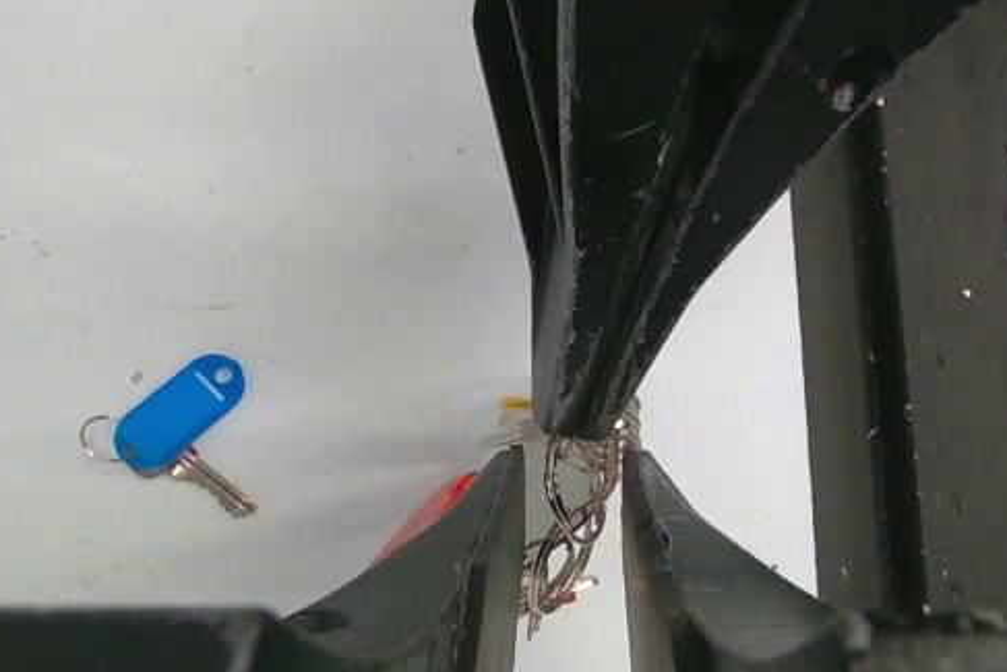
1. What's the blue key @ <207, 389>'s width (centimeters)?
approximately 2.2 cm
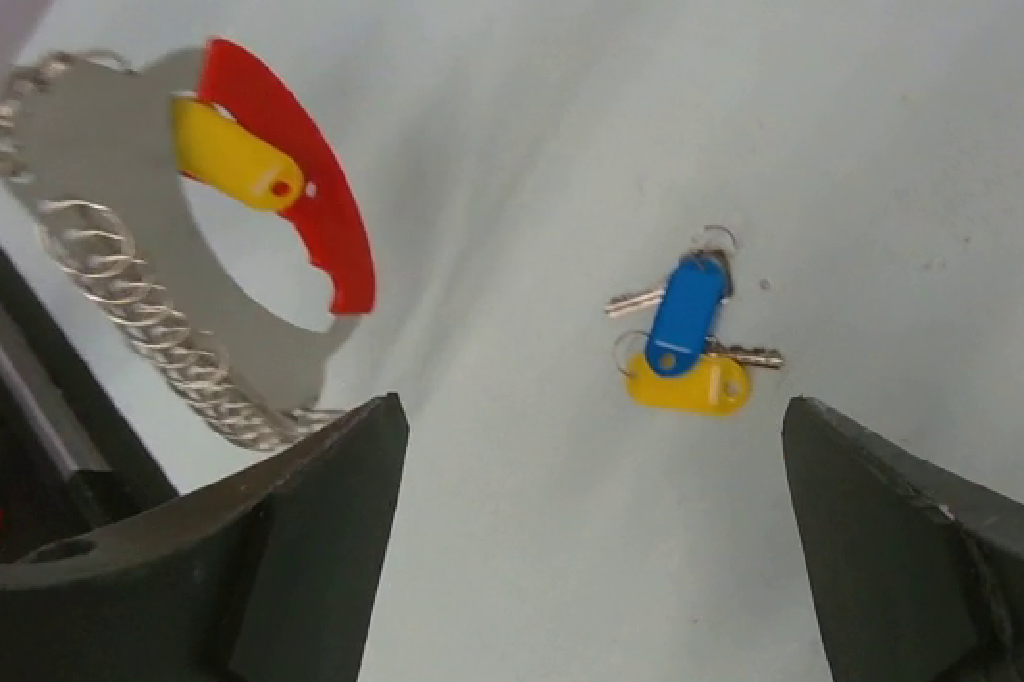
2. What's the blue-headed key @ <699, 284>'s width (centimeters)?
approximately 2.2 cm
